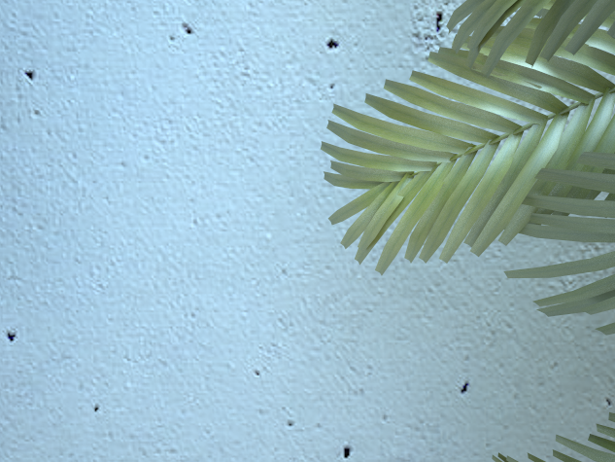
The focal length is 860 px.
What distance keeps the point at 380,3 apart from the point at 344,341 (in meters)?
0.39

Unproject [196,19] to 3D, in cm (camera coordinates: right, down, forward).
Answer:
(-13, -24, 97)

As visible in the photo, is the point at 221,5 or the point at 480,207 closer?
the point at 480,207

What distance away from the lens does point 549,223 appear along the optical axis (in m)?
0.57

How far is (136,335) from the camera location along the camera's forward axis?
3.19 feet

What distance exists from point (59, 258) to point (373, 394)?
1.28 feet

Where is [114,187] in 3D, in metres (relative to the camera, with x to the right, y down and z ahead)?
(-0.22, -0.05, 0.97)

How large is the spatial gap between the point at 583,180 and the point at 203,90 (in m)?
0.54

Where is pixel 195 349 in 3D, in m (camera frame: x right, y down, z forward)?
(-0.13, 0.13, 0.98)

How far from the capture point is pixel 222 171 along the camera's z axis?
3.20 feet

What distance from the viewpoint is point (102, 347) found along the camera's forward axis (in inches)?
38.2

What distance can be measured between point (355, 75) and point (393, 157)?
370 mm

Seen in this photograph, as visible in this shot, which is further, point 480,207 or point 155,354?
point 155,354

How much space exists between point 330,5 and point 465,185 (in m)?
0.44

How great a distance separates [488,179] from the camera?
1.93 ft

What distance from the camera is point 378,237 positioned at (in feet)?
2.18

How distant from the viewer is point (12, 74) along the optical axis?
37.8 inches

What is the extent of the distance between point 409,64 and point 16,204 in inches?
18.7

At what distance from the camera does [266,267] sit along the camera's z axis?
979 millimetres

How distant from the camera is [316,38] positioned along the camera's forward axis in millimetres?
978

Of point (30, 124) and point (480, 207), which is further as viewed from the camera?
point (30, 124)
